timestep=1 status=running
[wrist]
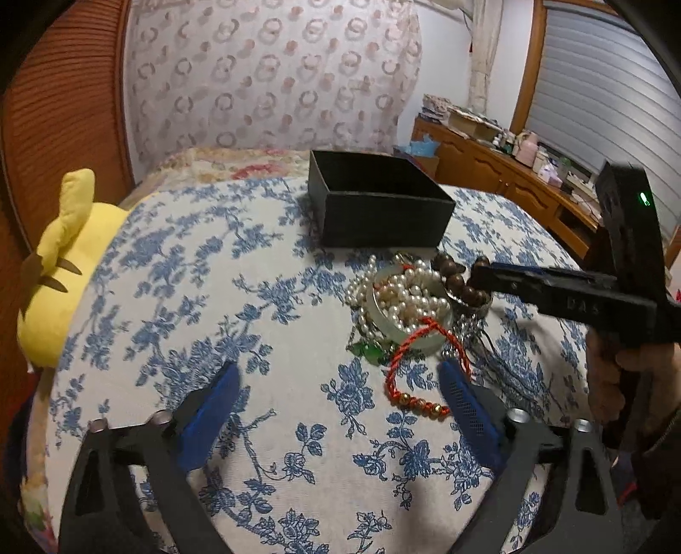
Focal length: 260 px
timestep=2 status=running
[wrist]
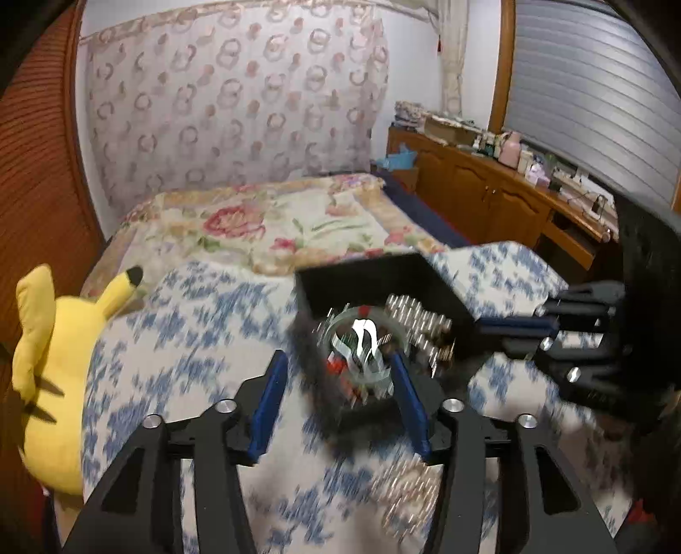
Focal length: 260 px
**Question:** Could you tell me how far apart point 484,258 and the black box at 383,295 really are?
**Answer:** 0.209m.

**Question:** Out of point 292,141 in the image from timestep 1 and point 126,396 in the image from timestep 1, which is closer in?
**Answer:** Point 126,396 in the image from timestep 1.

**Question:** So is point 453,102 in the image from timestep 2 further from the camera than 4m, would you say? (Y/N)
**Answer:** N.

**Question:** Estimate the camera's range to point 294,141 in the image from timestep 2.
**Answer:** 1.765m.

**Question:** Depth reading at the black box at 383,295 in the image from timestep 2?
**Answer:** 0.266m.

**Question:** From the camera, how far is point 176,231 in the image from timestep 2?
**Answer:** 0.873m.

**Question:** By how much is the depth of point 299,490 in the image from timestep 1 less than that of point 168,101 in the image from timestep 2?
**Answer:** 1.040m.

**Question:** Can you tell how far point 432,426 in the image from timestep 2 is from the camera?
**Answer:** 0.070m.

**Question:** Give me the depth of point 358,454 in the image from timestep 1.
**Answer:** 0.122m.

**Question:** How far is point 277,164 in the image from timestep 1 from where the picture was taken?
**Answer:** 1.135m.

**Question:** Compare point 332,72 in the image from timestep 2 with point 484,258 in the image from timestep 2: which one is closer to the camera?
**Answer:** Point 484,258 in the image from timestep 2.

